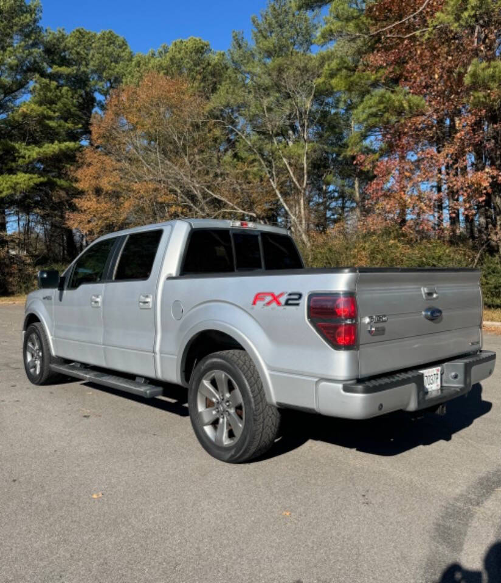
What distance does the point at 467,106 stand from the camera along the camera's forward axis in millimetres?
13695

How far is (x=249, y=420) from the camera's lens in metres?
3.84

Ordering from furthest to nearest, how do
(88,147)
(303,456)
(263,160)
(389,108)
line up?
(88,147)
(263,160)
(389,108)
(303,456)

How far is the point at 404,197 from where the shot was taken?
14.7m

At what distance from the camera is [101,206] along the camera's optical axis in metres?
28.7

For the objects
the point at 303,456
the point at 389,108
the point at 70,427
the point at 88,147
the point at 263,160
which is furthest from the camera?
the point at 88,147

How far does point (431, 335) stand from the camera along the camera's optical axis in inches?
158

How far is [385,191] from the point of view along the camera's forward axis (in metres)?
15.7

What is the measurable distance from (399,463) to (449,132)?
1334 cm

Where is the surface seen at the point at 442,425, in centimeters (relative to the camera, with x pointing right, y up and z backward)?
(186, -129, -502)

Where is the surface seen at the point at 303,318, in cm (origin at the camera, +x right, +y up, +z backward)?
(35, -18, -346)

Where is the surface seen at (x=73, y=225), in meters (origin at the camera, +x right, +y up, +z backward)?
(-10.28, 3.88, -30.27)

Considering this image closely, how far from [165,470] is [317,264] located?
14323 millimetres

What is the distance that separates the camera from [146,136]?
2650 centimetres

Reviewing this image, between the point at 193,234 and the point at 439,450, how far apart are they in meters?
2.88

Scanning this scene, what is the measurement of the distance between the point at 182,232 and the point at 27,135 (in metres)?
29.3

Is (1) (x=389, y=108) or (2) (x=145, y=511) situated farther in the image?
(1) (x=389, y=108)

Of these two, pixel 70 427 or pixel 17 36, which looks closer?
pixel 70 427

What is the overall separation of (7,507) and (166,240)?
2.54 metres

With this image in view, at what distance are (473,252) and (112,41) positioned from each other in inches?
1217

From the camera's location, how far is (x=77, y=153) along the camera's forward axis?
3000cm

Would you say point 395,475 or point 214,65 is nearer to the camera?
point 395,475

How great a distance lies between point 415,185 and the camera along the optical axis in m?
14.8
